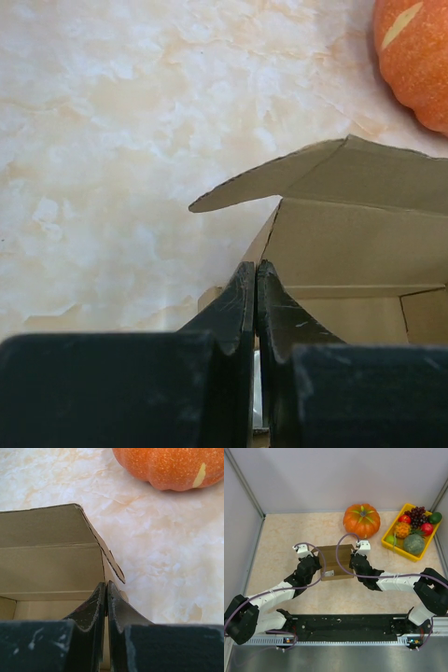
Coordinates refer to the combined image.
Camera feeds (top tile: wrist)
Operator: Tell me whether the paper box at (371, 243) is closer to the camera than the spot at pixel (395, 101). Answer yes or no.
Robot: Yes.
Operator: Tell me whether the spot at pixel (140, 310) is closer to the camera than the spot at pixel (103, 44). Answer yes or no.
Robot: Yes.
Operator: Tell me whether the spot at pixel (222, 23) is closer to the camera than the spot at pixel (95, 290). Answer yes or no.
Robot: No.
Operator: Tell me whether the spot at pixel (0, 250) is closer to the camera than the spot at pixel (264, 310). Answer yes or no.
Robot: No.
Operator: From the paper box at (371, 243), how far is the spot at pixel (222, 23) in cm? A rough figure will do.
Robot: About 27 cm.
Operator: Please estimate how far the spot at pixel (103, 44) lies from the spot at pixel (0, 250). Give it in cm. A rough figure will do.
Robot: About 18 cm.
